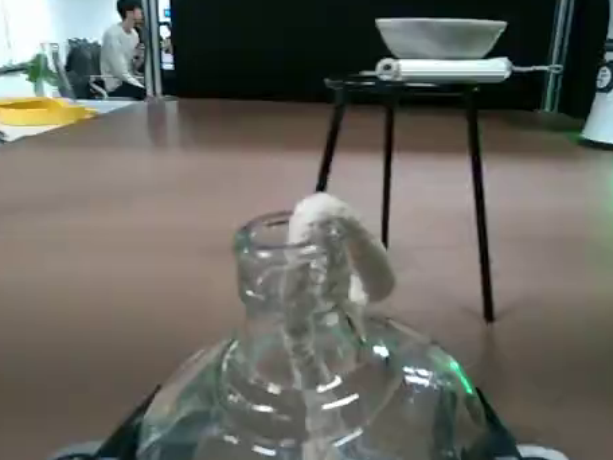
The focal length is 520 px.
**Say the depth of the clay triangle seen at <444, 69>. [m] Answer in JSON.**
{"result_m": 0.246}

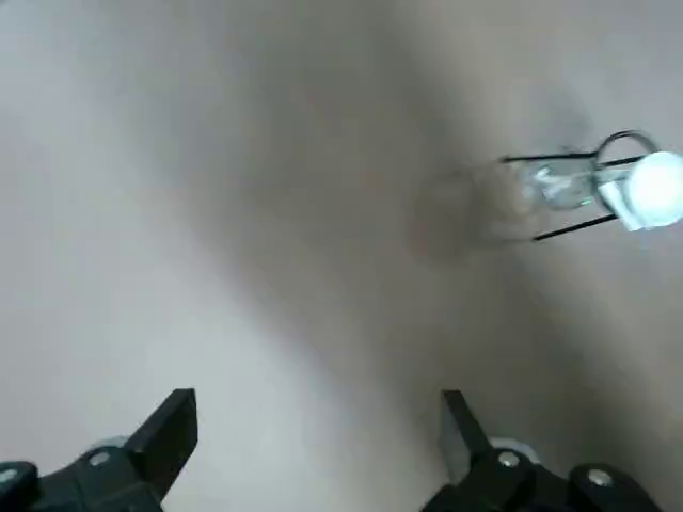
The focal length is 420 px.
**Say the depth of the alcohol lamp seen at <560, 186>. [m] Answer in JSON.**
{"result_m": 0.518}

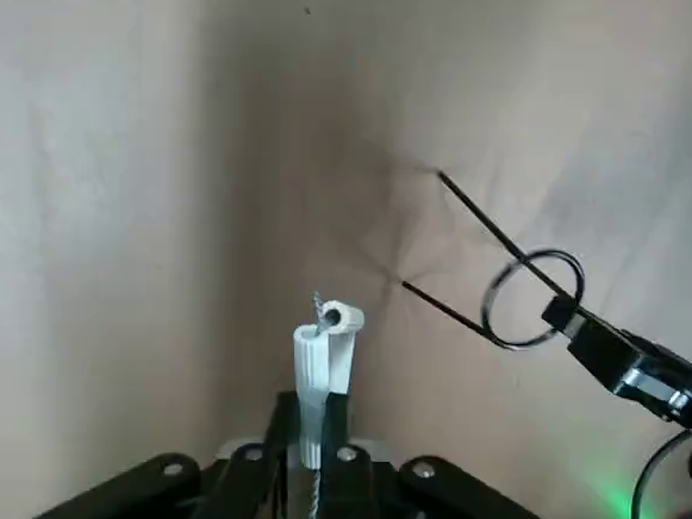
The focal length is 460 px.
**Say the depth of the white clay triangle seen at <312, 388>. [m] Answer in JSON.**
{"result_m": 0.153}

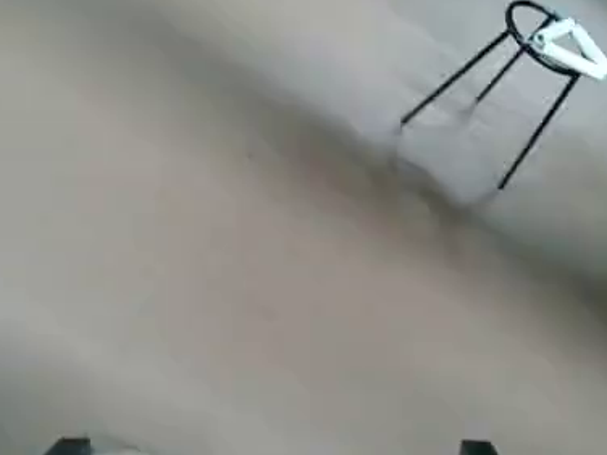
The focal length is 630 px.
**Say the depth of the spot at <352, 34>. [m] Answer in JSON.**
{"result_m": 0.627}

